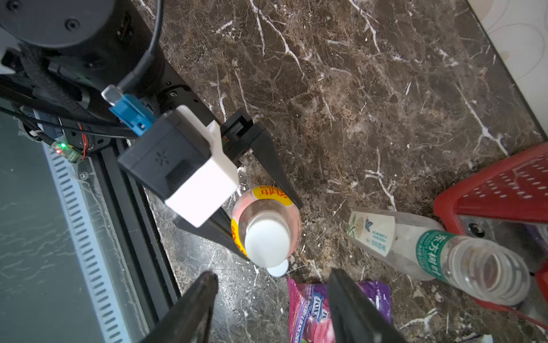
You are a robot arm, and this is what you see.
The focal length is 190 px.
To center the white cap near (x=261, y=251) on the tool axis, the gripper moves 9 mm to the left and 22 mm down.
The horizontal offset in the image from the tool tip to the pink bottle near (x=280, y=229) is 4 mm to the right.
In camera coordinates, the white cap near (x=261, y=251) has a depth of 137 mm.
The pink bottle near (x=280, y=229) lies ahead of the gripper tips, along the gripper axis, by 41 mm.
